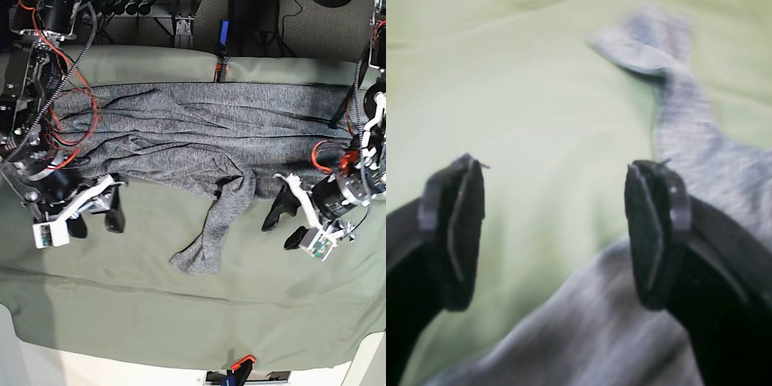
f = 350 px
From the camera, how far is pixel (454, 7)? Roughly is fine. 30 centimeters
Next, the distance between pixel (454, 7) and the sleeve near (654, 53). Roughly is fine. 18 centimeters
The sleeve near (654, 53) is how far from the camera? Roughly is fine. 28 centimeters
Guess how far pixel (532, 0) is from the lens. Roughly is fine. 31 centimeters
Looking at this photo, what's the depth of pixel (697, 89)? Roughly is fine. 26 centimeters
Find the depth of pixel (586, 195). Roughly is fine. 22 centimeters
